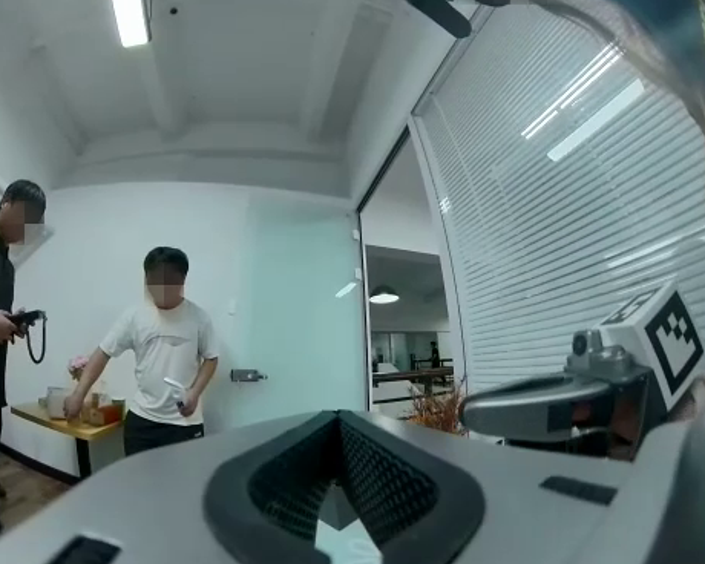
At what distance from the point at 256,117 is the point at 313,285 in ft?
6.804

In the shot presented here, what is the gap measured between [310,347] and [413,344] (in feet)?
7.988

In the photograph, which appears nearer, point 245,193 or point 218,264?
point 218,264

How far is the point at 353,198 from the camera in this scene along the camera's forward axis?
6.808 feet

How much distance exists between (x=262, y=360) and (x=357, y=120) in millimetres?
2456

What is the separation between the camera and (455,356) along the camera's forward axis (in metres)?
0.745

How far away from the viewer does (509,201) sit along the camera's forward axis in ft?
2.136

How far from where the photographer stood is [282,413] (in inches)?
50.69

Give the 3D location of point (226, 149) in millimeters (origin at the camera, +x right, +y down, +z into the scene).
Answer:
(-1277, -1399, 2040)

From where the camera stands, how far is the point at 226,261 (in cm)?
153.0

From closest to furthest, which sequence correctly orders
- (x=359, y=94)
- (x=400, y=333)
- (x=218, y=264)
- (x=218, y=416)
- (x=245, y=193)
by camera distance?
1. (x=218, y=416)
2. (x=218, y=264)
3. (x=245, y=193)
4. (x=359, y=94)
5. (x=400, y=333)

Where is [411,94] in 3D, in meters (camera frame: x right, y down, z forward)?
(0.365, -1.137, 1.188)

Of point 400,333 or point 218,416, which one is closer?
point 218,416

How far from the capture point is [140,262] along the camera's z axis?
1.333m

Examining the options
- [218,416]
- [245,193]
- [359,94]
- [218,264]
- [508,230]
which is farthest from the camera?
[359,94]

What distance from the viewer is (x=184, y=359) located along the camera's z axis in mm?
1015

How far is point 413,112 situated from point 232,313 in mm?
1673

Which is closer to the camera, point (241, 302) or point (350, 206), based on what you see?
point (241, 302)

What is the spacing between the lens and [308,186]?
7.166ft

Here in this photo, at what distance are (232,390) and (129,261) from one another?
4.132ft

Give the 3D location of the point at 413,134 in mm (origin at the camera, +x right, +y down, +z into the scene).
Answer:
(343, -830, 1177)

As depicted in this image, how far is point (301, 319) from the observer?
1.536 meters

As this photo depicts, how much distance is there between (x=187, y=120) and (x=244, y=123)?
24.96 inches
